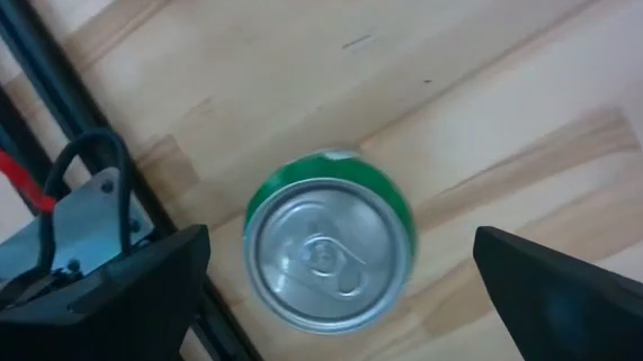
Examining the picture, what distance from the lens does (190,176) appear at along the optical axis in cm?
25.0

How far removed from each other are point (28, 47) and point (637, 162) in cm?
39.2

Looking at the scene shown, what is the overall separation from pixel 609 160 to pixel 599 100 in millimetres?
37

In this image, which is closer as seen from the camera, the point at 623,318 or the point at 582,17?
the point at 623,318

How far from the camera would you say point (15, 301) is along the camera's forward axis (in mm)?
136

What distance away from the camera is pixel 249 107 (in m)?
0.239

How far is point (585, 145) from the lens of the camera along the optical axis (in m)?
0.224

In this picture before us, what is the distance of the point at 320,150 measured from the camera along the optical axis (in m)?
0.239

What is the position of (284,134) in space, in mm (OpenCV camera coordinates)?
(-25, -30, 239)

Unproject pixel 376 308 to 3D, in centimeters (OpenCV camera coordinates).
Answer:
(2.5, 5.9, 16.8)

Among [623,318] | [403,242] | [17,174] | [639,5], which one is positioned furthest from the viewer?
[17,174]

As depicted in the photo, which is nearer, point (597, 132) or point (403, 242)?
point (403, 242)

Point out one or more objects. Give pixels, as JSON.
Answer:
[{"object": "green can", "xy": [329, 252]}]

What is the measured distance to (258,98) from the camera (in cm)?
23.7

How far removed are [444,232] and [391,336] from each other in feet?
0.273

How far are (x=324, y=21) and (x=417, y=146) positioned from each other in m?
0.097

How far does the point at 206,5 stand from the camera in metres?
0.230

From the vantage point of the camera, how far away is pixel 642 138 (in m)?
0.220
